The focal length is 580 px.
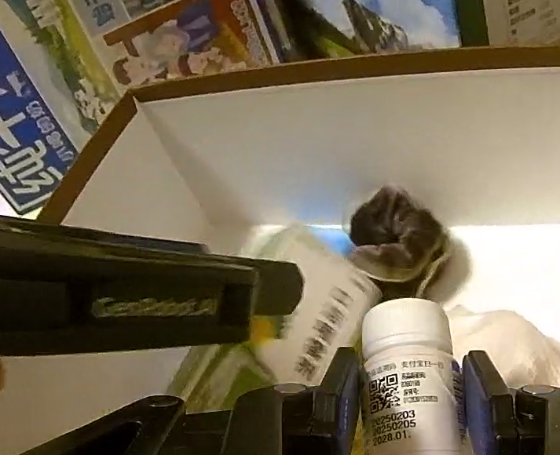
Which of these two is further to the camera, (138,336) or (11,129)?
(11,129)

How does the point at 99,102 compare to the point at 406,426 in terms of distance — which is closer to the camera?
the point at 406,426

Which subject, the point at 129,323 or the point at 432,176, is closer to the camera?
the point at 129,323

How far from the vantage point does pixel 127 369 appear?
0.316 m

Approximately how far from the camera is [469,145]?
27.6 cm

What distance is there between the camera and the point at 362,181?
32.1cm

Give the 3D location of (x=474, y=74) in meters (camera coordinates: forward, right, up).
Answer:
(0.244, 0.084, 0.069)

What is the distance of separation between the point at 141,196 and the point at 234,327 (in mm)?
203

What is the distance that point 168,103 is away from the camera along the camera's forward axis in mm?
321

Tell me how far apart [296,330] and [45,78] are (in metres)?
0.301

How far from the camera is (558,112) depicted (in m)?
0.242

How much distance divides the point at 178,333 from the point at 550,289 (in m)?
0.215

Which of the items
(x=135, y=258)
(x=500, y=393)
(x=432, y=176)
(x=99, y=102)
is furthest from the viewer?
(x=99, y=102)

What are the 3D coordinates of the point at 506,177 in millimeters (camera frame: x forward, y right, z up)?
(283, 115, 26)

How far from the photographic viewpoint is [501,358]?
0.208m

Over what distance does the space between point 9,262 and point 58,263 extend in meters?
0.010

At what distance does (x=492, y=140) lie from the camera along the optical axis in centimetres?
26.8

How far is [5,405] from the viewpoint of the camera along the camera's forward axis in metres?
0.243

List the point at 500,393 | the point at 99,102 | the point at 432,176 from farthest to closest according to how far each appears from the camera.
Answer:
the point at 99,102 > the point at 432,176 > the point at 500,393

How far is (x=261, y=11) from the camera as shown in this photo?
0.416 meters

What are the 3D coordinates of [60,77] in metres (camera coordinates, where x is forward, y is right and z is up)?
(0.428, -0.176, 0.114)

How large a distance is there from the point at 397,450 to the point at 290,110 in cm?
20.9

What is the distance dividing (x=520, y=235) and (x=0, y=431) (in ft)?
0.937
